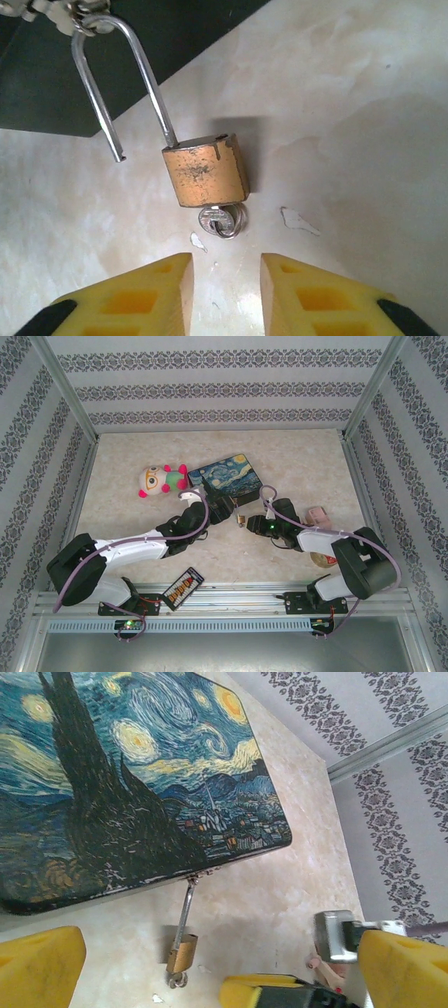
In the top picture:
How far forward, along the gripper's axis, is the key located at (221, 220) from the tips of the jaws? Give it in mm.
33 mm
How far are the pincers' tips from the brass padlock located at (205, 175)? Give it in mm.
35 mm
